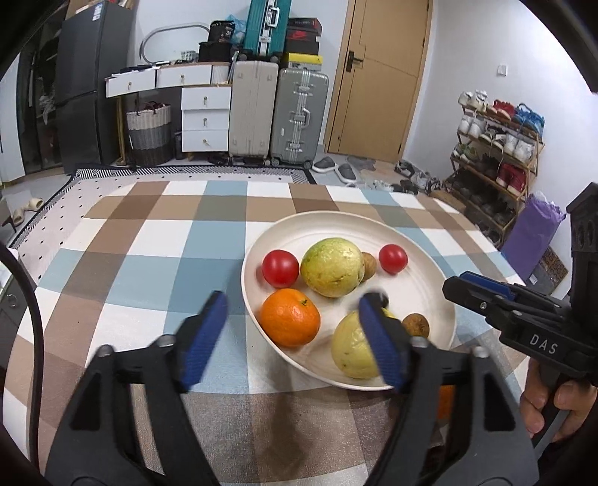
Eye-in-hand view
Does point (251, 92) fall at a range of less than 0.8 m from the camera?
No
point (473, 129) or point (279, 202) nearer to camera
Point (279, 202)
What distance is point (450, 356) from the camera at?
~0.06 m
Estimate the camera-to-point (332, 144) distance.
~2.57 m
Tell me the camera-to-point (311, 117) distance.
~1.69 m
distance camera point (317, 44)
~1.39 m
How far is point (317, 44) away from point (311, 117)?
~0.68 m
